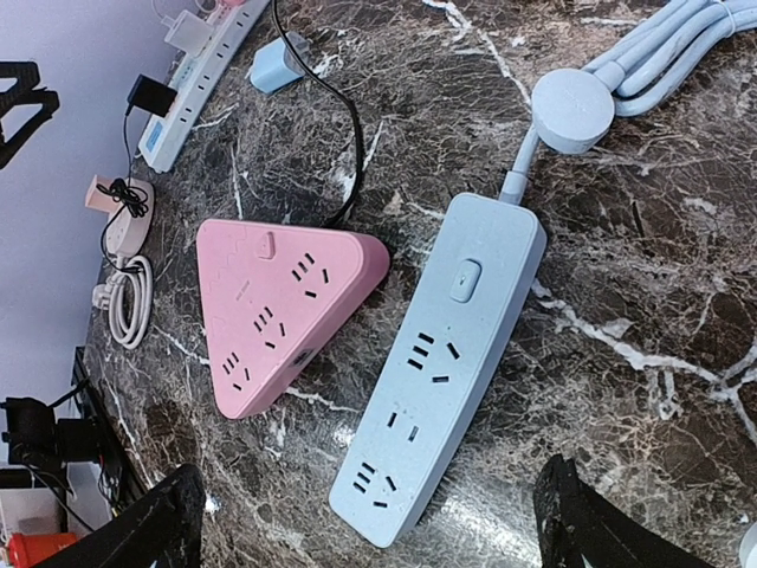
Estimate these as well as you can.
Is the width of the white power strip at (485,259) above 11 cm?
no
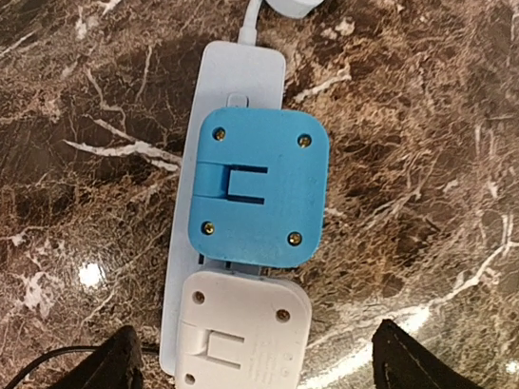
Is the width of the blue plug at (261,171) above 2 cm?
yes
